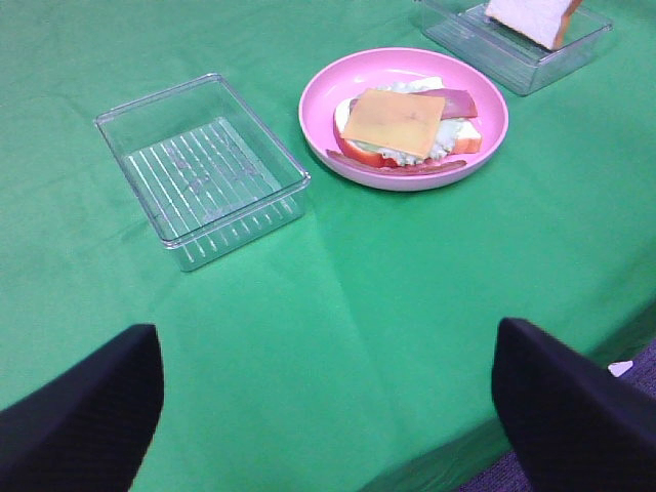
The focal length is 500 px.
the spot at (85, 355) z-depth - 38.3 cm
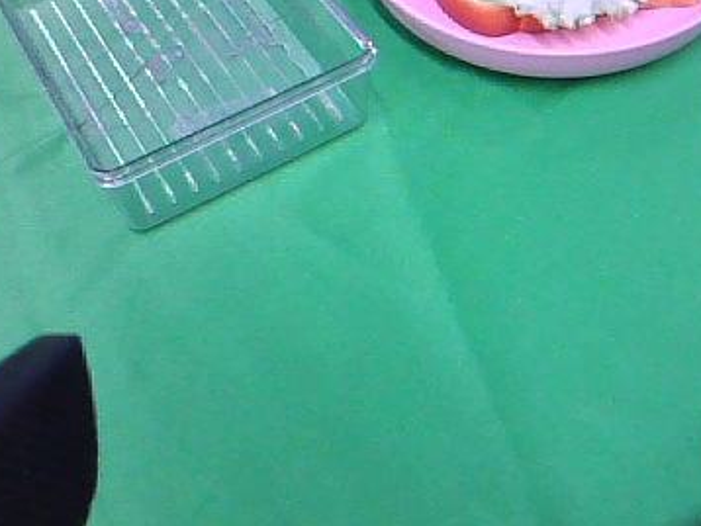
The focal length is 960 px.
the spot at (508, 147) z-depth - 44.8 cm
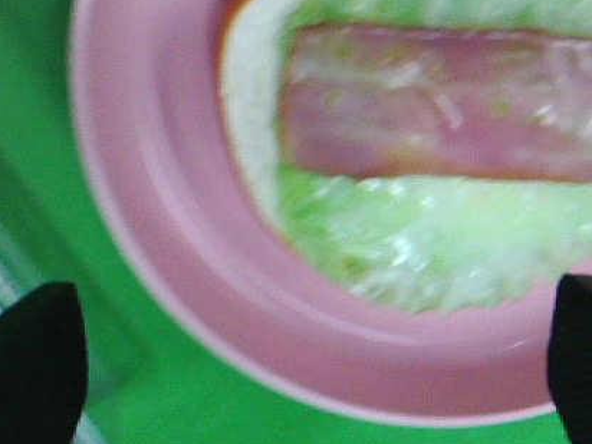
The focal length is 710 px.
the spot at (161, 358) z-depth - 24.4 cm
